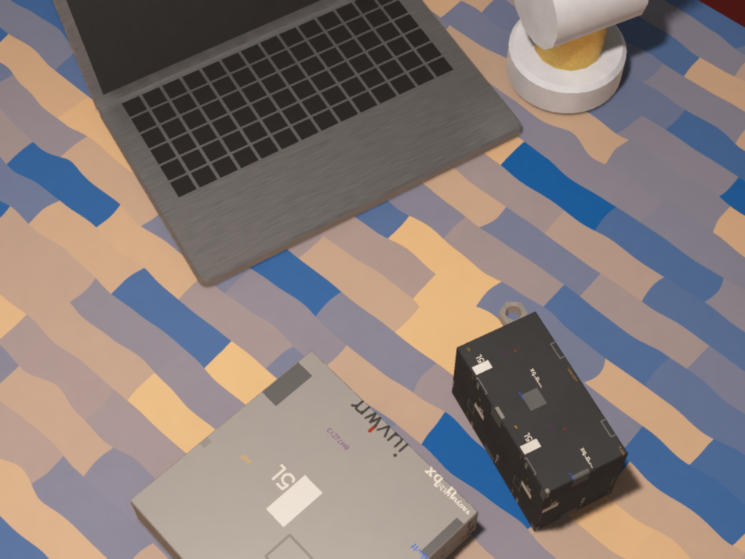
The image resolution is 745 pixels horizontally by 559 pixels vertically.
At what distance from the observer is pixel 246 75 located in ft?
3.587

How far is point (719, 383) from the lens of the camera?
957mm

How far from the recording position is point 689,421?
3.087 feet

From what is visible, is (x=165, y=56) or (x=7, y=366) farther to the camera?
(x=165, y=56)

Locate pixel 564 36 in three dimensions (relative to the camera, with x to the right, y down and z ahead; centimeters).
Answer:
(15.2, -19.2, 100.2)

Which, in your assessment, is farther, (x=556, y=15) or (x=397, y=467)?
(x=556, y=15)

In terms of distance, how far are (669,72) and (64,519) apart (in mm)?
629

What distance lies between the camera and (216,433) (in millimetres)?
896

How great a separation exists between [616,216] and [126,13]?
43.6cm

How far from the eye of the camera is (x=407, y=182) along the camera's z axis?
3.406ft

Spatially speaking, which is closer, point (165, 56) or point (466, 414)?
point (466, 414)

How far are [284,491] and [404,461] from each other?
86mm

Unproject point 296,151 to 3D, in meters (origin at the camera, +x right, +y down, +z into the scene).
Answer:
(-0.064, -0.106, 1.053)

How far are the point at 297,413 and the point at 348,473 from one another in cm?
5.9

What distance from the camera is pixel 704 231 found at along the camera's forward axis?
1.025 meters

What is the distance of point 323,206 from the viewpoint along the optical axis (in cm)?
102.5

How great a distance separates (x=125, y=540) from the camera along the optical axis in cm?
89.7

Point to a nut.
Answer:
(511, 308)
